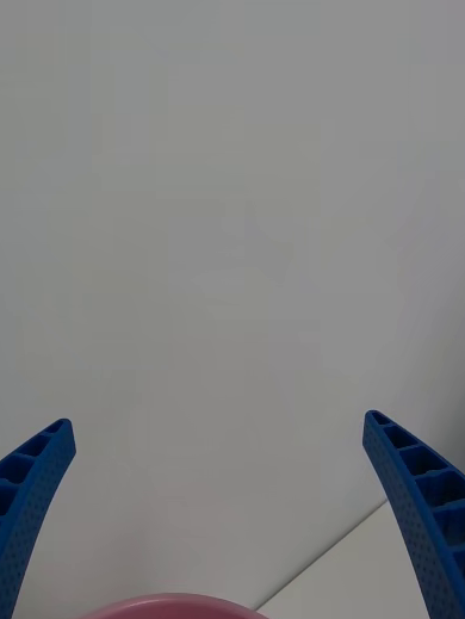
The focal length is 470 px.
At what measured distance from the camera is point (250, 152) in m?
0.28

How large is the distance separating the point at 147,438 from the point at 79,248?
5.26 inches

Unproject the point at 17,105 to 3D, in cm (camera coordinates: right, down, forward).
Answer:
(-8.7, -8.3, 18.4)

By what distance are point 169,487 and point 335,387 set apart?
18.7 cm

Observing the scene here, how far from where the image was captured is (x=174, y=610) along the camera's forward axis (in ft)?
0.78

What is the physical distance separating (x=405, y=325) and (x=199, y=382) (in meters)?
0.28

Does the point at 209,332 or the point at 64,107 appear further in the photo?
the point at 209,332

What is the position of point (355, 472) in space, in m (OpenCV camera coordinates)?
(0.139, 0.184, 0.534)

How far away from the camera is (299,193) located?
32.0 cm

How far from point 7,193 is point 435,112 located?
1.212ft

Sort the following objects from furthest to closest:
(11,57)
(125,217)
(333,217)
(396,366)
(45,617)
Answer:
(396,366), (333,217), (45,617), (125,217), (11,57)

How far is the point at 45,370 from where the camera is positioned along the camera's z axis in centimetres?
23.3

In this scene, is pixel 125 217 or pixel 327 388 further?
pixel 327 388

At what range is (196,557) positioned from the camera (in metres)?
0.37

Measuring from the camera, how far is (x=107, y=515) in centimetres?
29.4

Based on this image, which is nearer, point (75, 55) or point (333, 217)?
point (75, 55)

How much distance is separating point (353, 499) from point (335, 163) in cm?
39.9

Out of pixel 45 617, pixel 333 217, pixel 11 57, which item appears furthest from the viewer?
pixel 333 217

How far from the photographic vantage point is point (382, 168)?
37.7 centimetres

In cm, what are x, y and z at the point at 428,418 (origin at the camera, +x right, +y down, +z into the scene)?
(26.4, 14.6, 63.7)

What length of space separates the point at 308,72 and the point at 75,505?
0.30m

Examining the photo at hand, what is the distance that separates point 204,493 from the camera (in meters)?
0.35

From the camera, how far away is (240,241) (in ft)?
0.97
